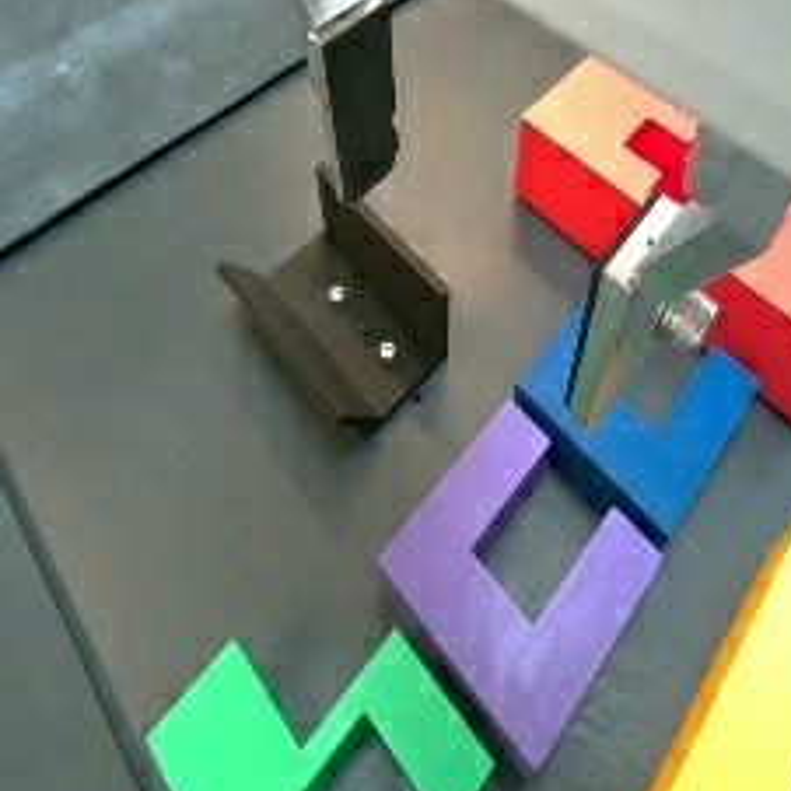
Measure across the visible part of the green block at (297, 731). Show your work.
Actual size ≈ 13.2 cm
Opposite edges: (155, 731), (467, 731)
Apparent size = 467 - 155 = 312 px
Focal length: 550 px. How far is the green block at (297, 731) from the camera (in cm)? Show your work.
Depth = focal length × actual size / apparent size = 550 × 13.2 / 312 = 23.3 cm
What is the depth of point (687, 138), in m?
0.368
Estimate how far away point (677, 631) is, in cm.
27.9
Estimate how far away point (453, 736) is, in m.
0.230
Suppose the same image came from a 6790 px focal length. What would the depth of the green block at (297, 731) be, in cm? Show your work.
Depth = focal length × actual size / apparent size = 6790 × 13.2 / 312 = 287.3 cm
